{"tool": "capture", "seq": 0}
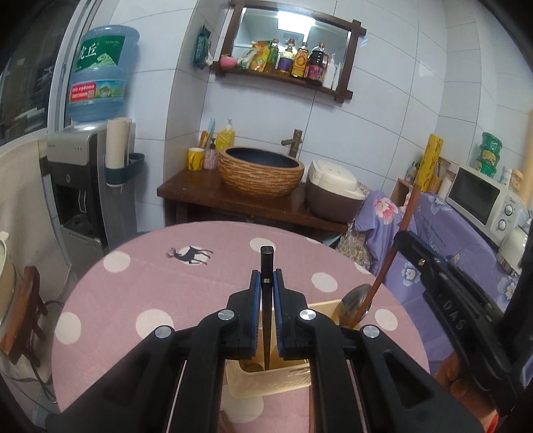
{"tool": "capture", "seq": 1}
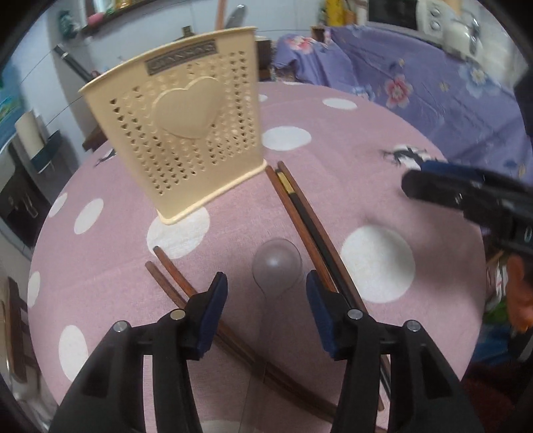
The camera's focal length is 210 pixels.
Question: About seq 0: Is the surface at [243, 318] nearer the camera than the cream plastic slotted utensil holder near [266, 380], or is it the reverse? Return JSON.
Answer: {"estimate": "surface at [243, 318]"}

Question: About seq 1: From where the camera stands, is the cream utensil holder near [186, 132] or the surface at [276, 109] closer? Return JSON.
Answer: {"estimate": "cream utensil holder near [186, 132]"}

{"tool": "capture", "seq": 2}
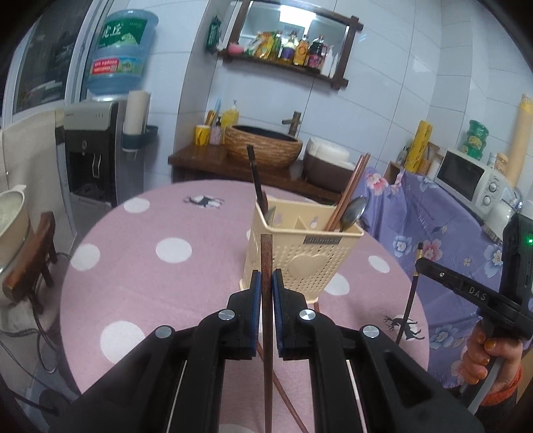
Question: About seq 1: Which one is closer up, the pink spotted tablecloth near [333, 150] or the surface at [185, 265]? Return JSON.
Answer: {"estimate": "surface at [185, 265]"}

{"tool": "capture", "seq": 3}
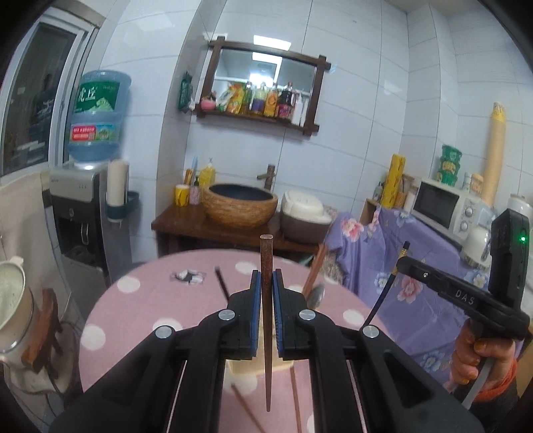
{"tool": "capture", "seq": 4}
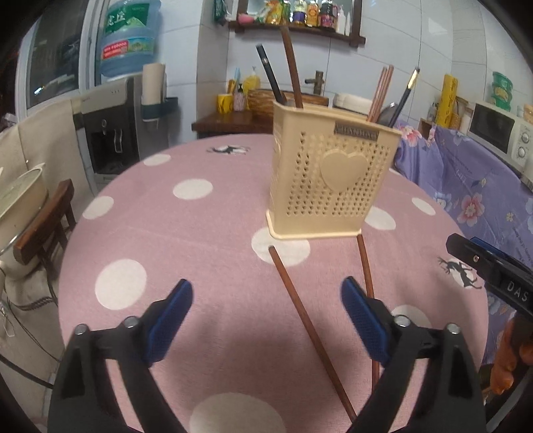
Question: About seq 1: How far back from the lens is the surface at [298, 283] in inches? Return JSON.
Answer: {"estimate_in": 5.6}

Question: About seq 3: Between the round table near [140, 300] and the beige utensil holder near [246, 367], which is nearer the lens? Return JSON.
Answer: {"estimate": "beige utensil holder"}

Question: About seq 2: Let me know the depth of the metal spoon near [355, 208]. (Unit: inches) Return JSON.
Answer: {"estimate_in": 11.1}

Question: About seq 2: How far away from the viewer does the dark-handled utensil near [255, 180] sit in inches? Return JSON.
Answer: {"estimate_in": 9.3}

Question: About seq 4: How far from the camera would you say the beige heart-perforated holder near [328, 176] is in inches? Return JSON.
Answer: {"estimate_in": 7.9}

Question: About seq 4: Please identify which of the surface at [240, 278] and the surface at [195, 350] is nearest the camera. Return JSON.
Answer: {"estimate": "surface at [195, 350]"}

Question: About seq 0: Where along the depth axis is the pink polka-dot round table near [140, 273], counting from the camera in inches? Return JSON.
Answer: {"estimate_in": 14.4}

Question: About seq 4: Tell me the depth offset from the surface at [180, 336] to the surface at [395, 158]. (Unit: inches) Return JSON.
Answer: {"estimate_in": 22.4}

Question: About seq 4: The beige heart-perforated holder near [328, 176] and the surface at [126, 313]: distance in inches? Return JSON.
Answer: {"estimate_in": 9.8}

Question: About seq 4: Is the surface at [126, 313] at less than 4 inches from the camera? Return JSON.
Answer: {"estimate": false}

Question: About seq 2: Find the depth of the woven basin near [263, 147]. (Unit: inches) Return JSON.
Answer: {"estimate_in": 31.5}

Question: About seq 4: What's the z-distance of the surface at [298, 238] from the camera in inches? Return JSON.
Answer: {"estimate_in": 10.0}

